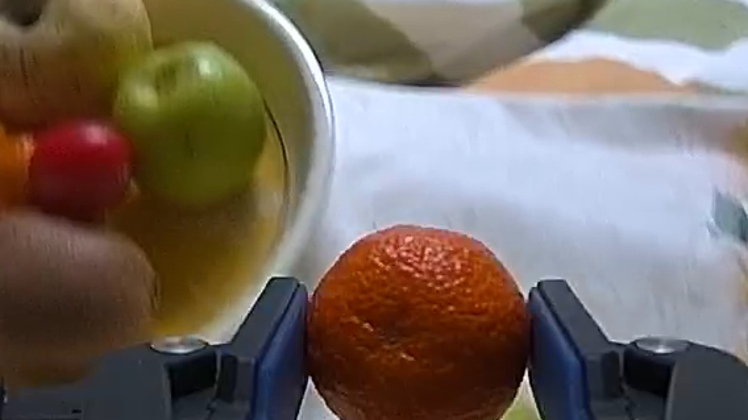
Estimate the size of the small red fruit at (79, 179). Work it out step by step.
Real size ≈ 3.2 cm
Endpoints: (74, 222), (86, 120)
Size in pixels = sqrt((86 - 74)^2 + (222 - 120)^2) = 103 px
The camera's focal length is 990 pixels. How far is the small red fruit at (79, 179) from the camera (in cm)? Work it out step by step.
Distance from the camera = focal length * real size / size in pixels = 990 * 3.2 / 103 = 30.8 cm
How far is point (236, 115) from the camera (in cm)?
31.3
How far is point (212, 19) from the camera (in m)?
0.373
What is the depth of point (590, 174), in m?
0.346
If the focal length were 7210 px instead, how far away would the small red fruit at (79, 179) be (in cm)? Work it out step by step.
Distance from the camera = focal length * real size / size in pixels = 7210 * 3.2 / 103 = 224.0 cm
